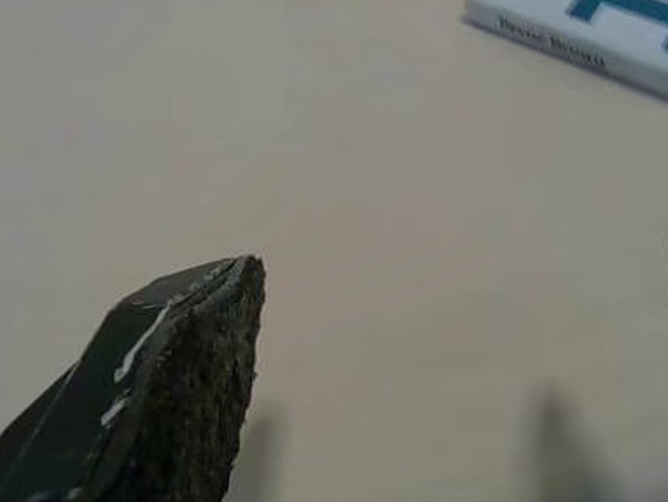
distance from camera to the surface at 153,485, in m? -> 0.071m, roughly.
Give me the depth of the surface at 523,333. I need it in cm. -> About 16.3cm from the camera.
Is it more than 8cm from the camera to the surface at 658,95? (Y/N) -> Y
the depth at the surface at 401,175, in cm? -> I'd estimate 19.2cm.
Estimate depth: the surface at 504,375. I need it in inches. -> Roughly 6.3in.
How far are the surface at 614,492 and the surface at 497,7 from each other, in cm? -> Around 14.6cm, point to point.
